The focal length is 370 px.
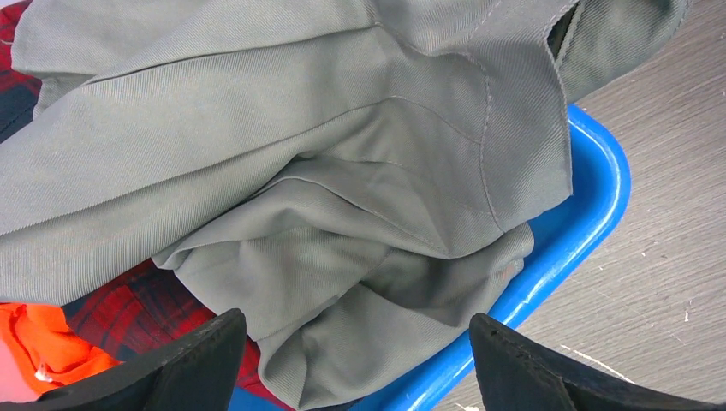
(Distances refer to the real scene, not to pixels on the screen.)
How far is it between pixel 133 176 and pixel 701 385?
1.578 ft

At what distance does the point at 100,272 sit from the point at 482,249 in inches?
9.69

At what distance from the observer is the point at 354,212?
246 millimetres

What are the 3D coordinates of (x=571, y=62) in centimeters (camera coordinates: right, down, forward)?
(11.1, -7.7, 19.6)

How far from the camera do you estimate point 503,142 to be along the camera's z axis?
0.16m

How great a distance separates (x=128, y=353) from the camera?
26.5 centimetres

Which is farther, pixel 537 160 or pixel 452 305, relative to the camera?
pixel 452 305

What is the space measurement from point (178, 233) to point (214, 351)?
165 millimetres

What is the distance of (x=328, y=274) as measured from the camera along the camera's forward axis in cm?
25.7

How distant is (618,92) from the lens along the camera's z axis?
0.34 meters

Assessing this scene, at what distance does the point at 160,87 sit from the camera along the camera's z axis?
21.3 cm

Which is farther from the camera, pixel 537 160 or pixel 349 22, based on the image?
pixel 349 22

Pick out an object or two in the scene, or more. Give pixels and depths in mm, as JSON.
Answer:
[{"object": "grey garment", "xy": [342, 198], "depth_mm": 250}, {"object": "blue bin", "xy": [590, 205], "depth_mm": 228}]

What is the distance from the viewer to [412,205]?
0.26m

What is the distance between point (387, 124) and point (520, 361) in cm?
20.5

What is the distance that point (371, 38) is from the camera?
0.23 meters

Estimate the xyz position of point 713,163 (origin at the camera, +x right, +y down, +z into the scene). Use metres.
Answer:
(0.314, -0.039, 0.327)

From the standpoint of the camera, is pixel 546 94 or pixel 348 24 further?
pixel 348 24
